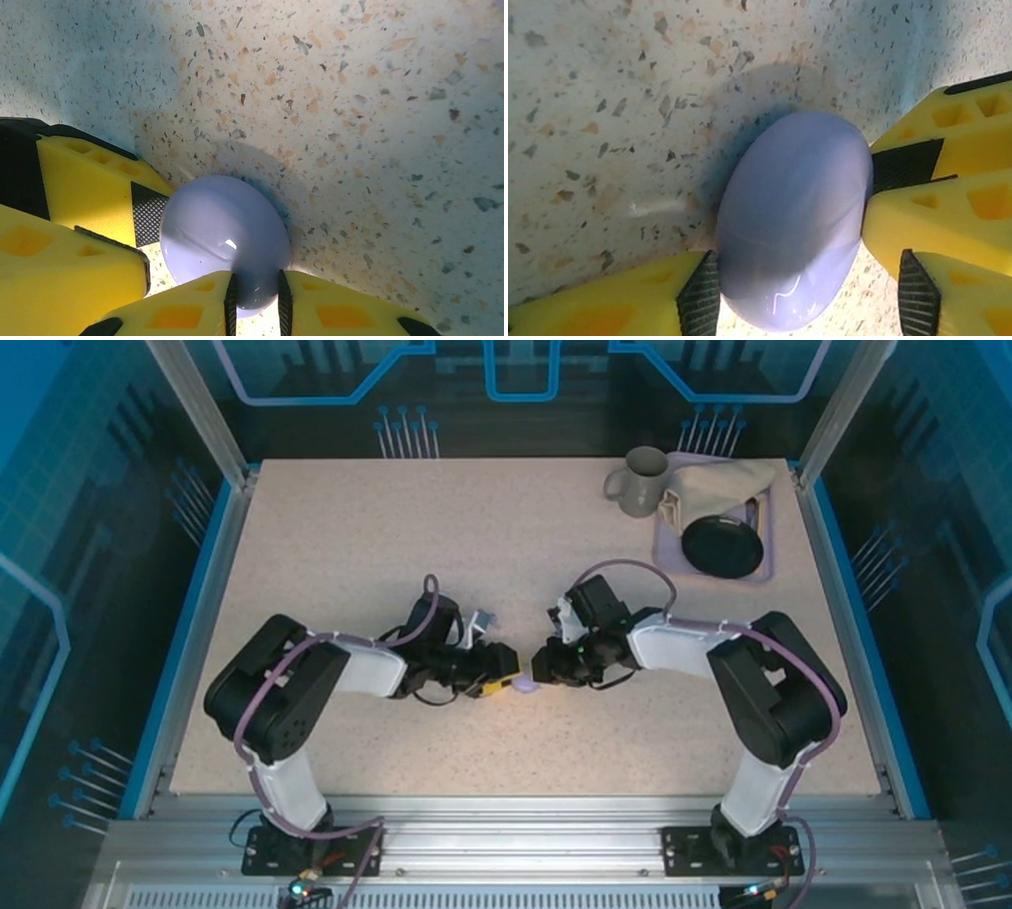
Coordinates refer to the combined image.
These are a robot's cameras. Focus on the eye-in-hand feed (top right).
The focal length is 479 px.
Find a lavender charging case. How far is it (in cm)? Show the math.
Position in the image: (790, 229)
Opposite edges: (763, 329), (818, 111)
Size in the image = √((818 - 763)² + (329 - 111)²) = 225 px
Real size ≈ 4.8 cm
Distance = focal length · real size / size in the image = 479 · 4.8 / 225 = 10.2 cm
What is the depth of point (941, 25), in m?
0.19
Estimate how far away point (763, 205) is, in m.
0.09
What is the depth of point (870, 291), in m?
0.20
